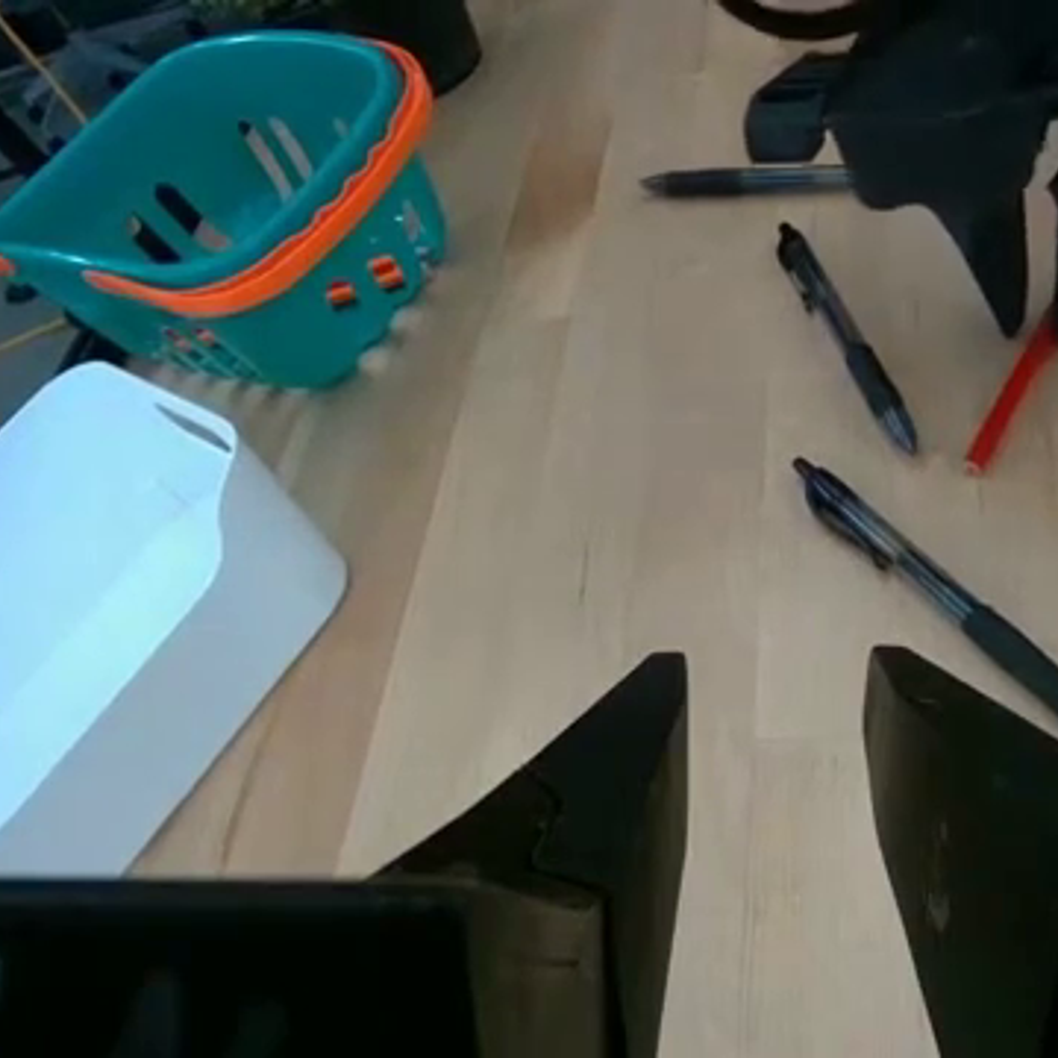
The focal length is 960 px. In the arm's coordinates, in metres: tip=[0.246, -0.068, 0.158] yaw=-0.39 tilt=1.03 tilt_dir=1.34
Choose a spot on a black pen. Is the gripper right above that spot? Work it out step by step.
Black pen: pixel (800, 265)
Spot straight below the gripper: (895, 1014)
Gap right in the image ≈ 0.004 m
Gap up in the image ≈ 0.280 m
Image right, in the arm's axes = (cos(yaw), sin(yaw)) = (cos(-0.39), sin(-0.39)) = (0.925, -0.380)
Image up, in the arm's axes = (-sin(yaw), cos(yaw)) = (0.380, 0.925)
Move = gap right * image right + gap up * image up = 0.004 * (0.925, -0.380) + 0.280 * (0.380, 0.925) = (0.110, 0.257) m
New position = tip + move = (0.246, -0.068) + (0.110, 0.257) = (0.356, 0.189) m
Length of the move = sqrt(0.110^2 + 0.257^2) = 0.280 m
Lined up (within 0.02 m)? 0.280 >= 0.02, so no
